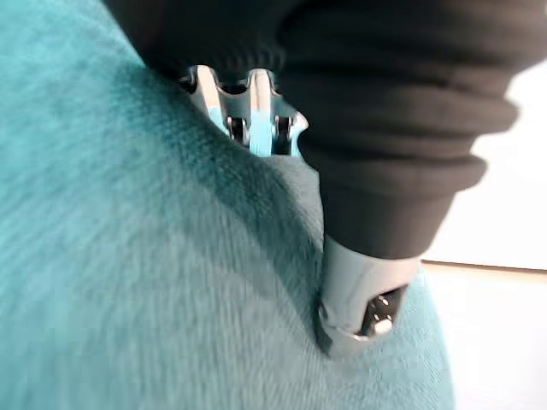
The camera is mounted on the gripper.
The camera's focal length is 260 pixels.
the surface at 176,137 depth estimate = 7.9 cm
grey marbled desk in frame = false
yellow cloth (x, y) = yellow cloth not visible
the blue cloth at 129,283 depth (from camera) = 6.3 cm
